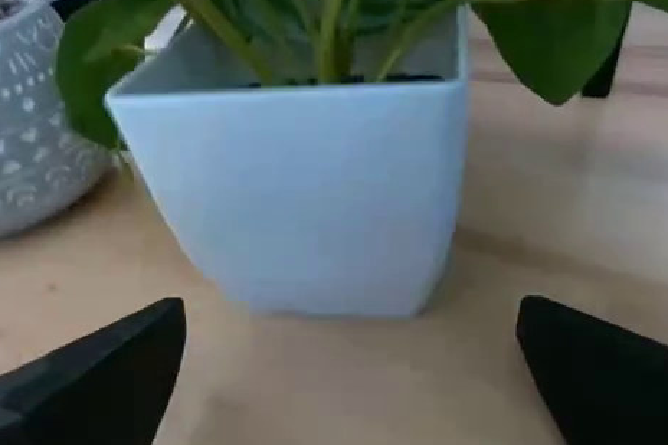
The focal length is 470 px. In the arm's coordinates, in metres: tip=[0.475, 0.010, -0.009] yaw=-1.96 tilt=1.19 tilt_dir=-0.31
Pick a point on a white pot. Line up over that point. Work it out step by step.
White pot: pixel (295, 180)
Going straight down, the gripper lands at: (369, 350)
Gap right in the image: about -0.009 m
Gap up in the image: about 0.011 m
Image right, in the arm's axes = (cos(yaw), sin(yaw)) = (cos(-1.96), sin(-1.96)) = (-0.379, -0.925)
Image up, in the arm's axes = (-sin(yaw), cos(yaw)) = (0.925, -0.379)
Move = gap right * image right + gap up * image up = -0.009 * (-0.379, -0.925) + 0.011 * (0.925, -0.379) = (0.014, 0.004) m
Target = tip + move = (0.475, 0.010) + (0.014, 0.004) = (0.489, 0.014) m
Distance to move = sqrt(0.014^2 + 0.004^2) = 0.015 m
Lined up to begin with (within 0.02 m)? 0.015 < 0.02, so yes
